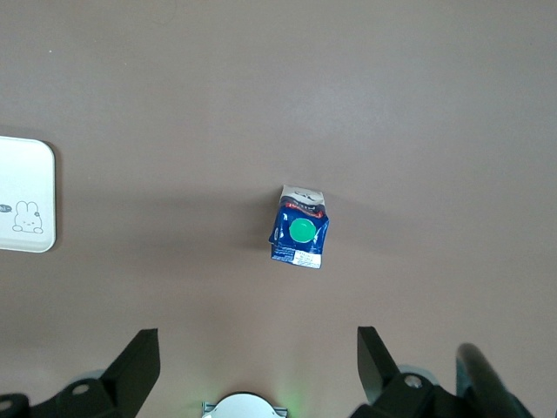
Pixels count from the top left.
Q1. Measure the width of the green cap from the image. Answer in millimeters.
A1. 36

